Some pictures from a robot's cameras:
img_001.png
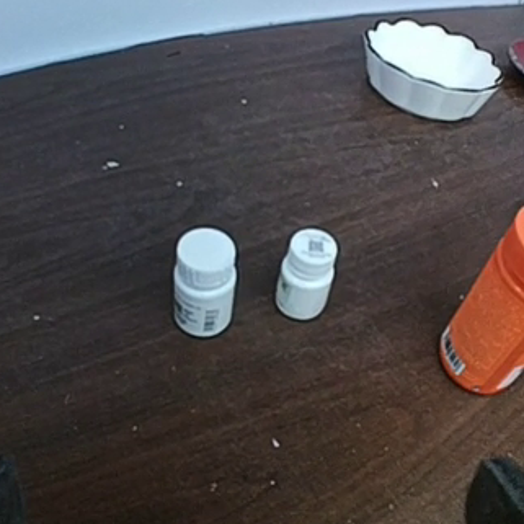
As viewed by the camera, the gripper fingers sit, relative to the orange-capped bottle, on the left.
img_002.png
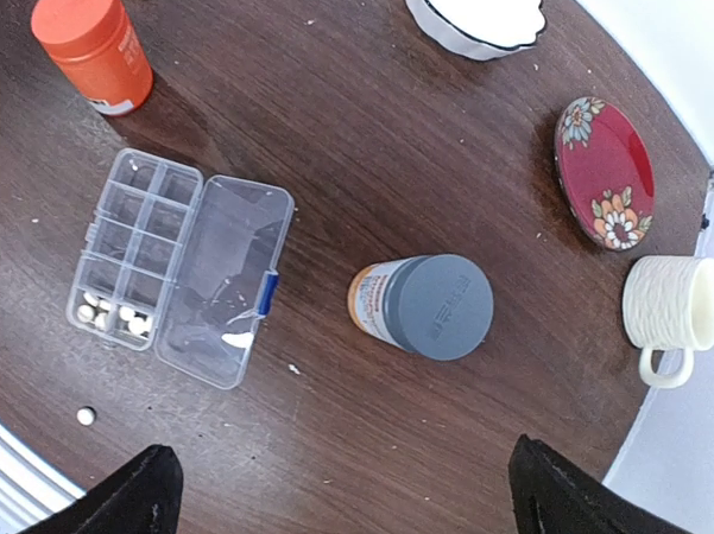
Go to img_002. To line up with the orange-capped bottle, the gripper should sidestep left.
